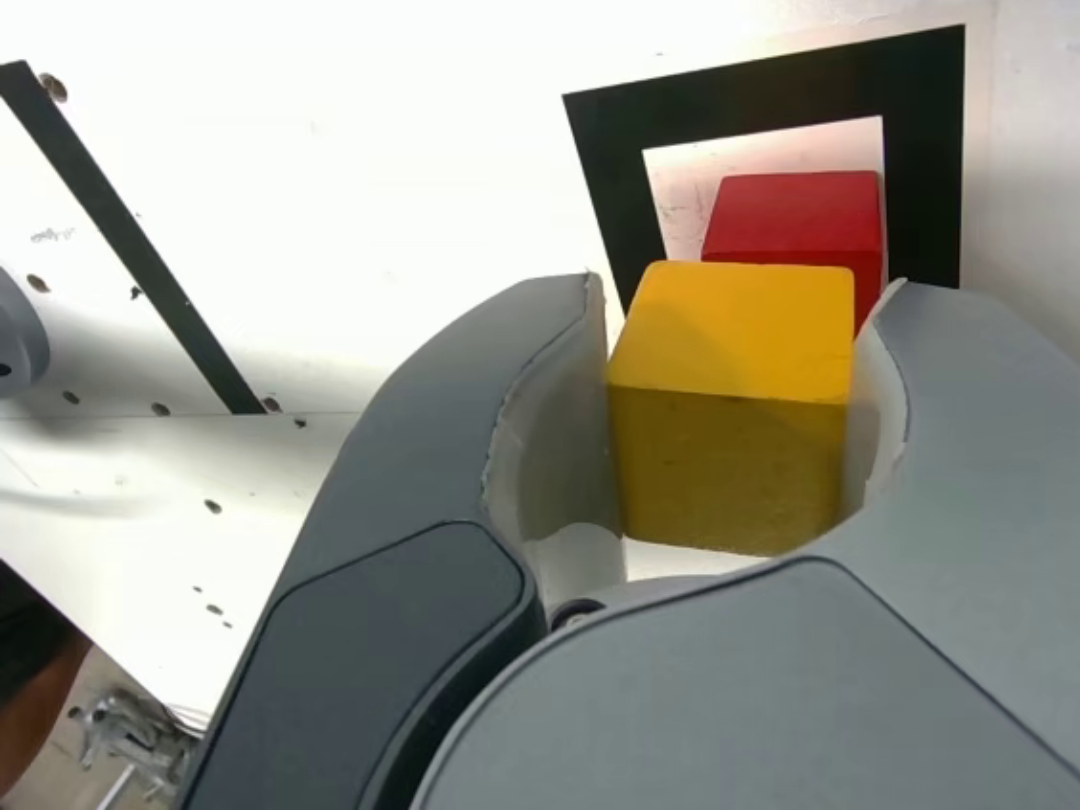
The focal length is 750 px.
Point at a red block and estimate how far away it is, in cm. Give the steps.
Location: (810, 217)
Endpoints: (703, 251), (881, 251)
Apparent size = 881 - 703 = 178 px
True size ~ 3.8 cm
Depth = focal length * true size / apparent size = 750 * 3.8 / 178 = 16.0 cm
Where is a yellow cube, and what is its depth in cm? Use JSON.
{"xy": [730, 495], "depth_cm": 11.7}
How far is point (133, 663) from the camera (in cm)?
55.1
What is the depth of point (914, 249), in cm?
20.1
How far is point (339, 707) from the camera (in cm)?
6.1
